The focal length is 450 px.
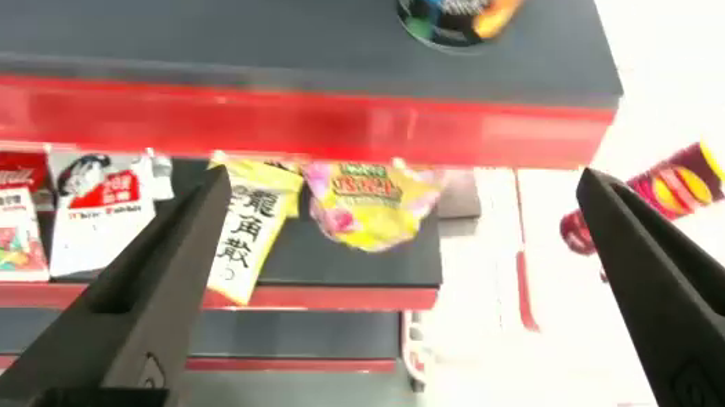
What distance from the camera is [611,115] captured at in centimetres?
23.7

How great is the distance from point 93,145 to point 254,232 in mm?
373

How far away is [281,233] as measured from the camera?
2.073 ft

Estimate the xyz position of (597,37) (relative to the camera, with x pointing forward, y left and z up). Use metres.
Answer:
(0.252, -0.132, 0.093)

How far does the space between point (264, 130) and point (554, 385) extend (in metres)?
1.097

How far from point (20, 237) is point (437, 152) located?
1.913 ft

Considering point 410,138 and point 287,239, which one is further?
point 287,239

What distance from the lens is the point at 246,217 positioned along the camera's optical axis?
1.997ft

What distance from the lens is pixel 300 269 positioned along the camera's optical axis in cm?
61.2

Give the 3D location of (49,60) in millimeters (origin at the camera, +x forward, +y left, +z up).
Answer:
(212, 147, 67)

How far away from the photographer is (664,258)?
0.085m

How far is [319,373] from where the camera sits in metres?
1.040

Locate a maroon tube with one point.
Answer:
[652, 195]

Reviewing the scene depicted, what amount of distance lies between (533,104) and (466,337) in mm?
961

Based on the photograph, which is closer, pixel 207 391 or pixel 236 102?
pixel 236 102

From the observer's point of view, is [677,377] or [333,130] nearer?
[677,377]

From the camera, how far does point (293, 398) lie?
3.335 feet

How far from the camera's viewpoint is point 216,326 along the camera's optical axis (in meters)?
0.952
